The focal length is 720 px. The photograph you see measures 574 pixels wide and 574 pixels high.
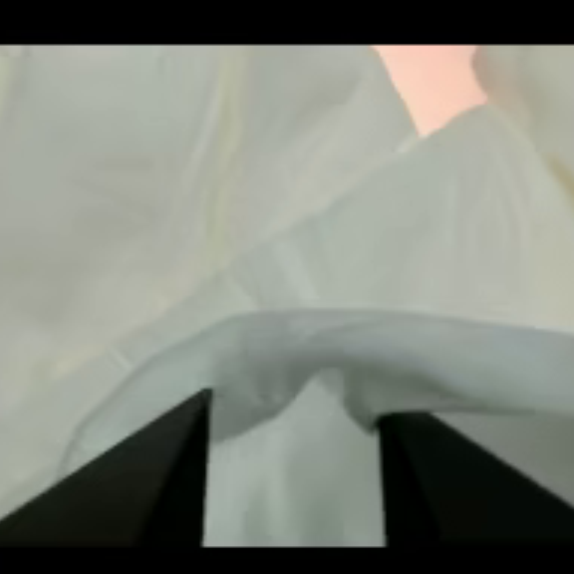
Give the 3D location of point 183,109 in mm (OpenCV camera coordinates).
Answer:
(-36, -62, 251)

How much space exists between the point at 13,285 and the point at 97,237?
0.033 metres

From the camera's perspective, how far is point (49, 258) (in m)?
0.249

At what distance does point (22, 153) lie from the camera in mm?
247

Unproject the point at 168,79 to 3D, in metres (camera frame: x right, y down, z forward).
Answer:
(-0.041, -0.072, 0.249)

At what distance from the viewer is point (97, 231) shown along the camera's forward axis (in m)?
0.253

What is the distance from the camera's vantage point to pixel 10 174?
24.6cm

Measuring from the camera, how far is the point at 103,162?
0.819 feet

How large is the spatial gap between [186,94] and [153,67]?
1.4 centimetres

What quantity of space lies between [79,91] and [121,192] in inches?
1.44

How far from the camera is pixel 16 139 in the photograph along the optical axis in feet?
0.807

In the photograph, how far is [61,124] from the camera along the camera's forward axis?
246 millimetres

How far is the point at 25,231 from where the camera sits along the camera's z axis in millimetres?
247

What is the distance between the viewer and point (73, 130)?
9.71 inches

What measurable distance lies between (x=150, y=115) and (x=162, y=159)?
1.6 centimetres

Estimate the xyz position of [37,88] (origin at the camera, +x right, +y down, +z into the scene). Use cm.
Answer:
(-8.5, -6.8, 24.5)
